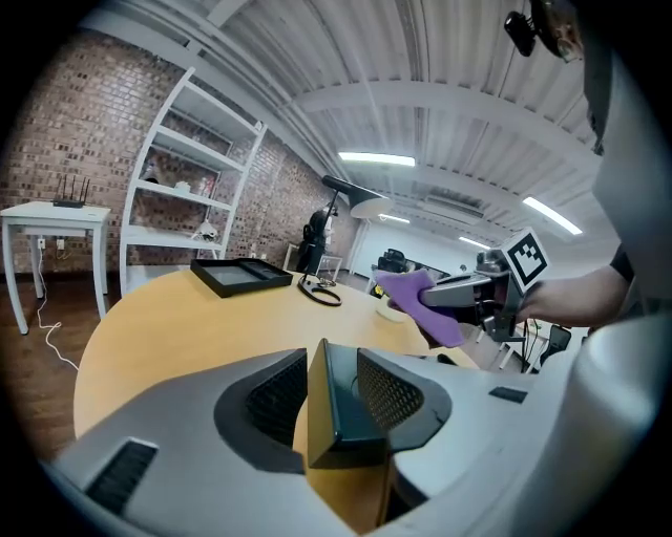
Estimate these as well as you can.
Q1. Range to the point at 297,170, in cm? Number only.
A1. 273.6

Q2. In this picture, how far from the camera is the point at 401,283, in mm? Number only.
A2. 227

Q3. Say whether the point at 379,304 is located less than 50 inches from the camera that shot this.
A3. yep

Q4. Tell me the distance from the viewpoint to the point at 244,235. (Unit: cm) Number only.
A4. 225.4

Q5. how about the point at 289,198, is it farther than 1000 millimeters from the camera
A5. yep

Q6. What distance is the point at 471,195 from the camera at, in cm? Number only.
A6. 222.9

